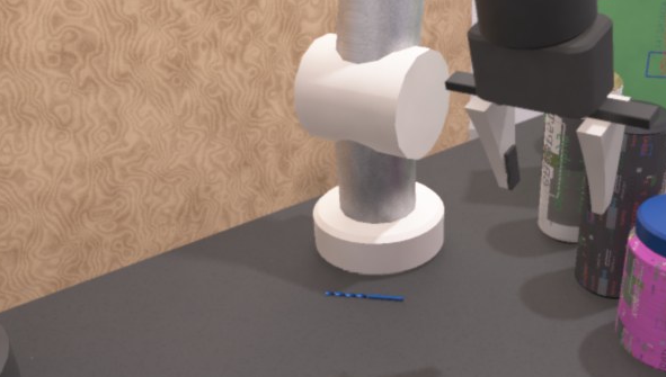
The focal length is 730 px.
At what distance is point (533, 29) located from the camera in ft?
1.00

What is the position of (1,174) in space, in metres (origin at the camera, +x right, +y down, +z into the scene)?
(-0.346, -0.014, 0.796)

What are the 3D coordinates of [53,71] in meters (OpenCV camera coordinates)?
(-0.289, -0.122, 0.786)

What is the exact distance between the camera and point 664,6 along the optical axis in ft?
1.78

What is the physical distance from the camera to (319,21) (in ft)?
3.08

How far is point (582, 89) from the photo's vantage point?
31.9 centimetres

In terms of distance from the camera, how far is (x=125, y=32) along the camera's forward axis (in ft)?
2.66

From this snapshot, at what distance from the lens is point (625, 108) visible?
0.33 m

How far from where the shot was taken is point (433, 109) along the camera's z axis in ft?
1.73

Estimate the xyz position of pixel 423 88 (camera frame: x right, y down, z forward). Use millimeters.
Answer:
(63, -70, 506)

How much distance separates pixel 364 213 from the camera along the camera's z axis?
0.55 m

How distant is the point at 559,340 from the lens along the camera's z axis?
1.547 feet
